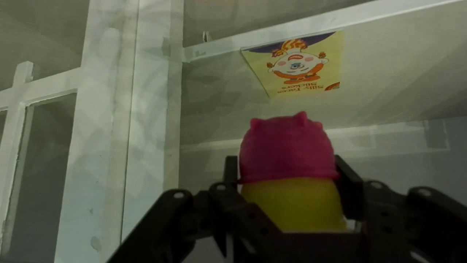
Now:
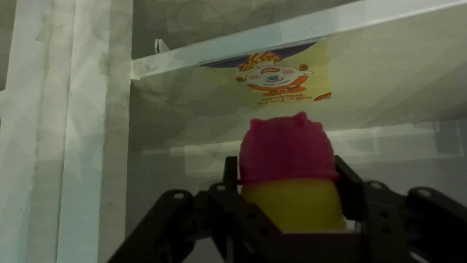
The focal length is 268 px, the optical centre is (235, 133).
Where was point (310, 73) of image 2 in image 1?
[326, 61]
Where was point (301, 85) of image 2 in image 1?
[317, 73]
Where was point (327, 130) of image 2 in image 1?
[328, 129]
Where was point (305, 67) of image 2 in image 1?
[324, 55]
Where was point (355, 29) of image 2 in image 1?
[365, 21]
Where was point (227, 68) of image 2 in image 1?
[263, 53]
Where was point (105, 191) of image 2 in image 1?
[168, 144]
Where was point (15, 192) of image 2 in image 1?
[92, 145]
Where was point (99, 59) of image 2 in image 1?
[162, 43]
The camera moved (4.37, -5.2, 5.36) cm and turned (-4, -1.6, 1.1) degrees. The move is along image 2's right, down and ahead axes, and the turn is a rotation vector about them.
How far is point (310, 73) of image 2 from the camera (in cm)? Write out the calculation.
Match in image 1: (326, 61)
Lens distortion: small
With the camera's turn undone = (326, 61) rotated by (4, 1.6, -1.1) degrees = (335, 38)
Parallax in y = 38 − 73 = -35 px
Pixels from centre = 38 − 133 = -95 px
Depth = (focal length × move down − pixels from centre × move ahead) ÷ parallax = (268 × (-5.2) − (-95) × 5.36) ÷ (-35) = (-1393.6 − (-509.2)) ÷ (-35) = -884.4 ÷ (-35) = 25.3 cm
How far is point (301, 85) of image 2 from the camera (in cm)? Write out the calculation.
Match in image 1: (317, 73)
Lens distortion: small
With the camera's turn undone = (317, 73) rotated by (4, 1.6, -1.1) degrees = (325, 51)
Parallax in y = 51 − 85 = -34 px
Pixels from centre = 51 − 133 = -82 px
Depth = (focal length × move down − pixels from centre × move ahead) ÷ parallax = (268 × (-5.2) − (-82) × 5.36) ÷ (-34) = (-1393.6 − (-439.52)) ÷ (-34) = -954.08 ÷ (-34) = 28.1 cm
